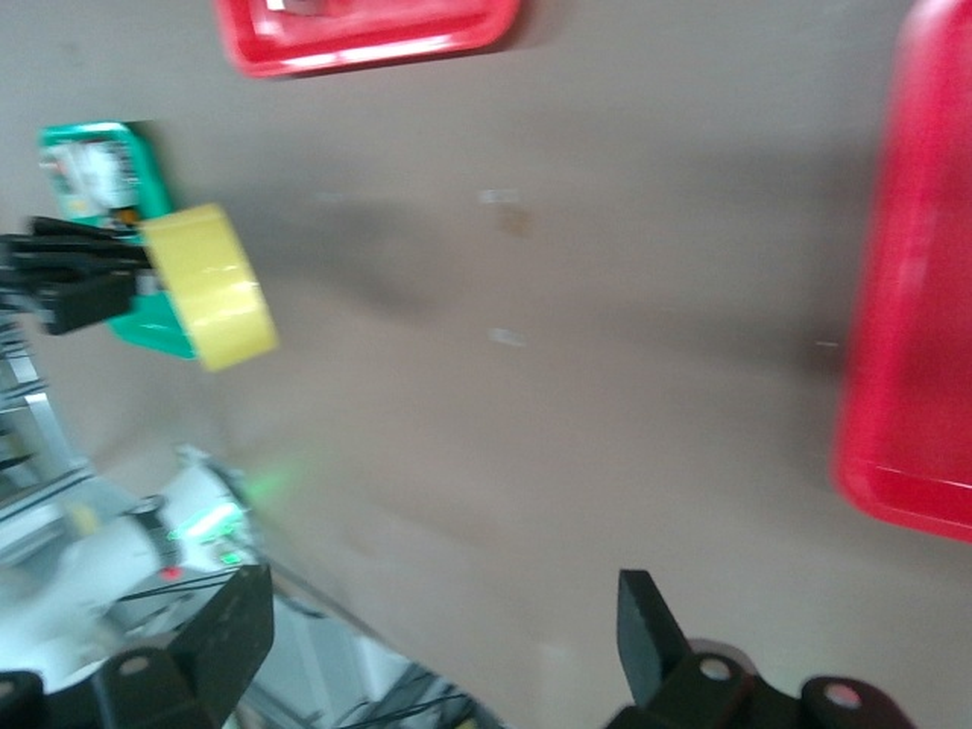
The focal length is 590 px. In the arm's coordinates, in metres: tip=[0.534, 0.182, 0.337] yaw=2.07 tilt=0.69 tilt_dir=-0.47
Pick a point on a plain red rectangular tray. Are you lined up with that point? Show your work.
Plain red rectangular tray: pixel (905, 429)
Spot straight below the gripper: (737, 262)
Offset right in the picture ≈ 0.128 m
Offset up in the picture ≈ -0.094 m
Picture right, in the arm's axes = (cos(yaw), sin(yaw)) = (cos(2.07), sin(2.07)) = (-0.479, 0.878)
Picture up, in the arm's axes = (-sin(yaw), cos(yaw)) = (-0.878, -0.479)
Move = offset right × picture right + offset up × picture up = 0.128 × (-0.479, 0.878) + (-0.094) × (-0.878, -0.479) = (0.021, 0.157) m
Goal = tip + move = (0.534, 0.182) + (0.021, 0.157) = (0.555, 0.339) m
Length of the move = √(0.021² + 0.157²) = 0.158 m
Lined up (within 0.02 m)? 0.158 ≥ 0.02, so no
